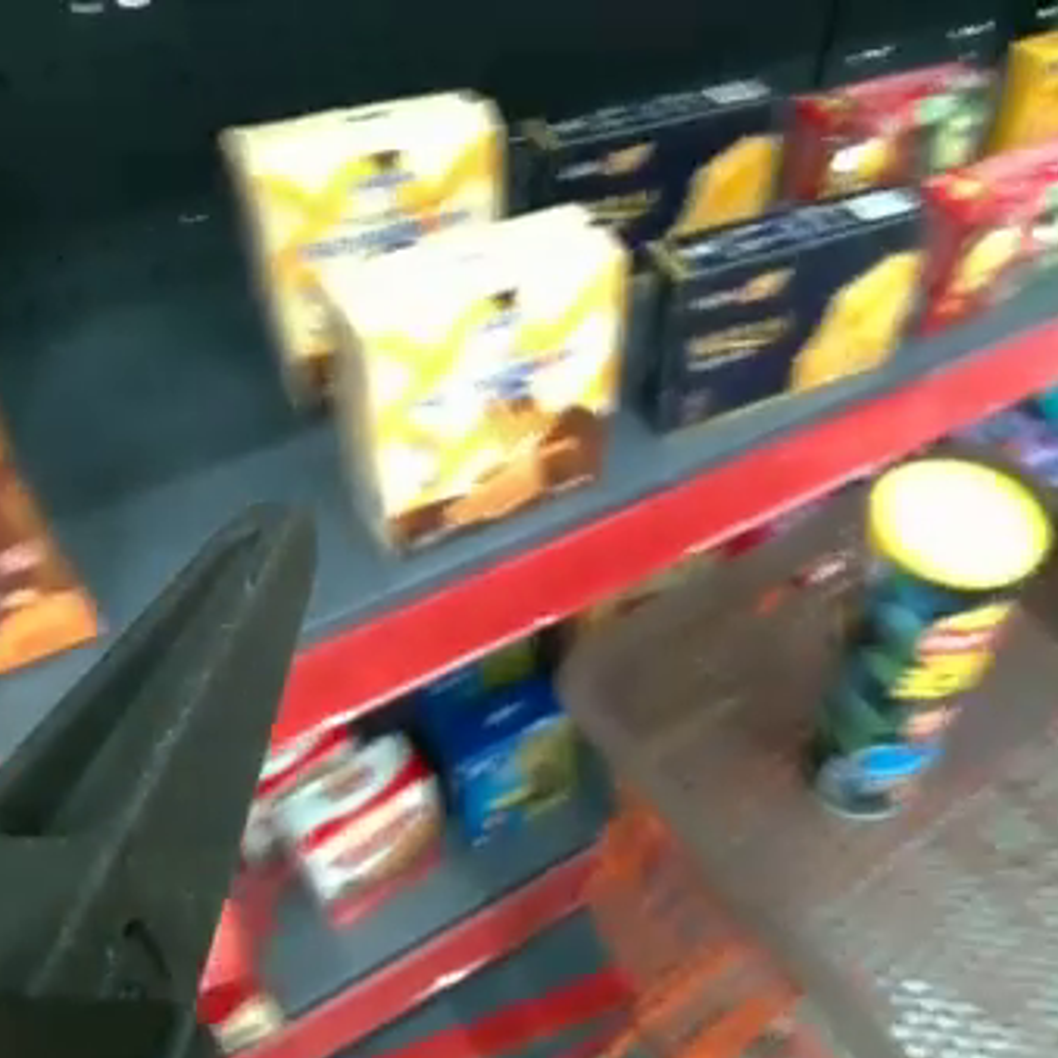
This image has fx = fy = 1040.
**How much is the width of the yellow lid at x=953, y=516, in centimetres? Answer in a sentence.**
The estimated width of the yellow lid at x=953, y=516 is 7.5 centimetres.

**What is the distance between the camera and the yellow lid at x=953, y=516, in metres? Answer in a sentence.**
The distance between the lens and the yellow lid at x=953, y=516 is 0.439 metres.

